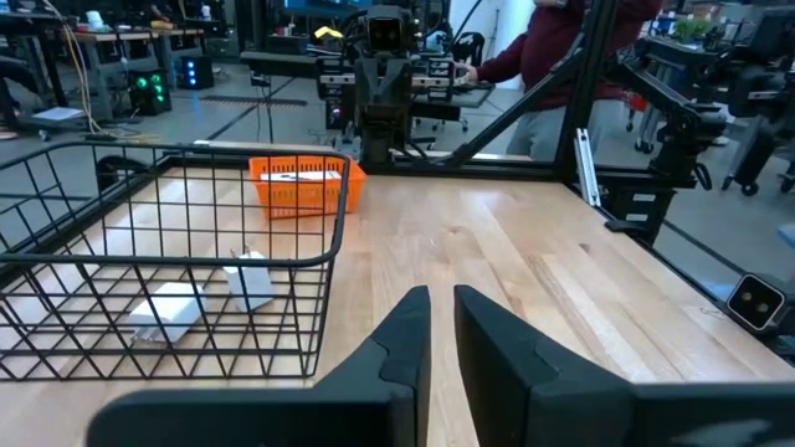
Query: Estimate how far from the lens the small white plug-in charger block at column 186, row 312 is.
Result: 13.3 inches
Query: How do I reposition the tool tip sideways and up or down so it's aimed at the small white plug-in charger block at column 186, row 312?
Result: 7.5 inches left / 5.0 inches down
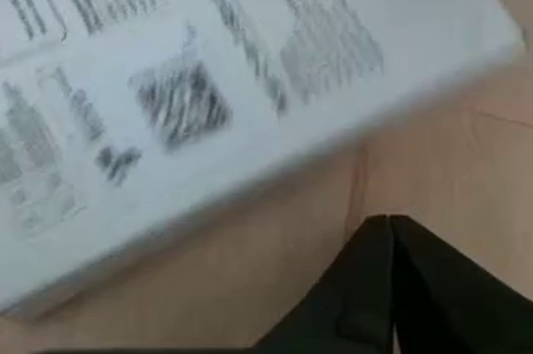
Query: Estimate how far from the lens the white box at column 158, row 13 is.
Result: 3.8 inches
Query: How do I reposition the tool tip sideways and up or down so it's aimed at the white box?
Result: 1.7 inches left / 1.8 inches up
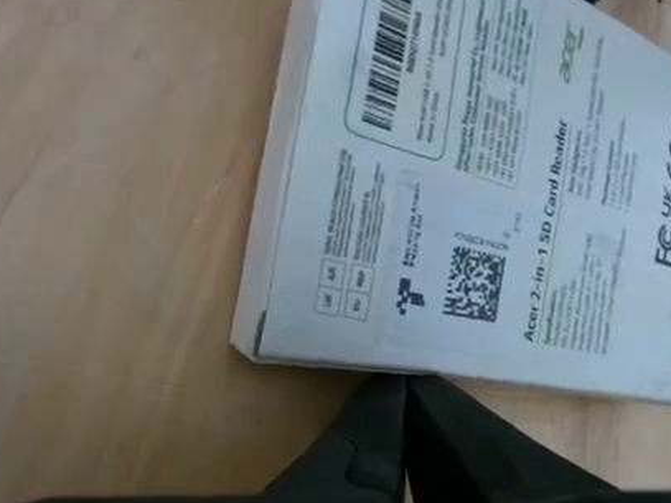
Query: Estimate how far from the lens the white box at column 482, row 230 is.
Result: 3.8 inches
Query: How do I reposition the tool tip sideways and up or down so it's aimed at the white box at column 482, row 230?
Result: 0.5 inches right / 1.2 inches up
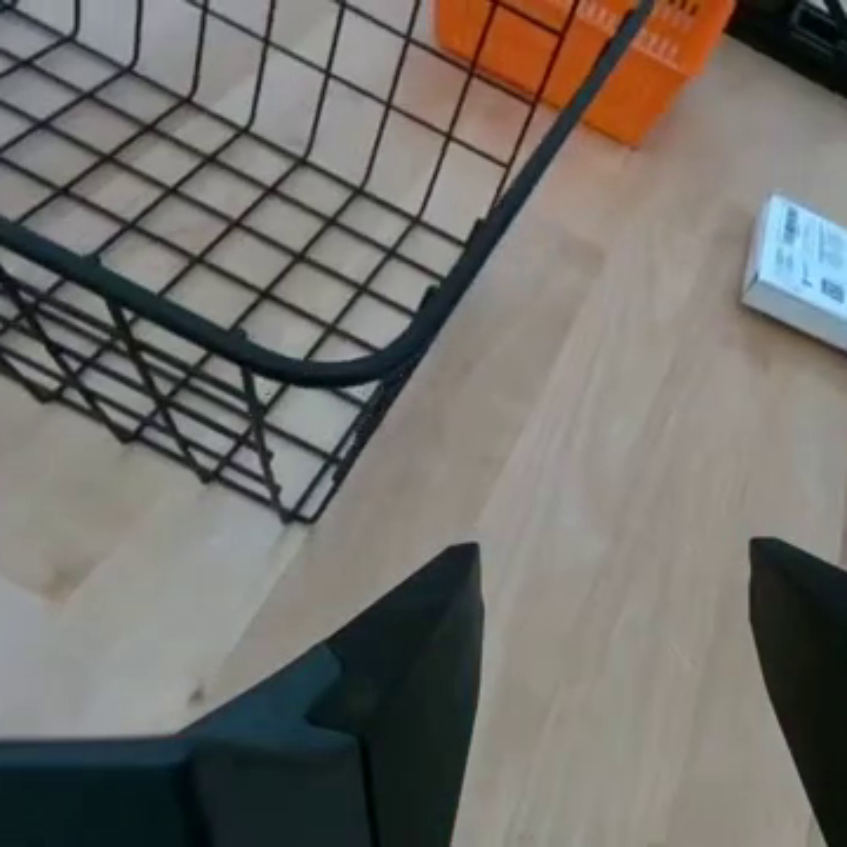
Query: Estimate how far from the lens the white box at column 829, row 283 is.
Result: 15.0 inches
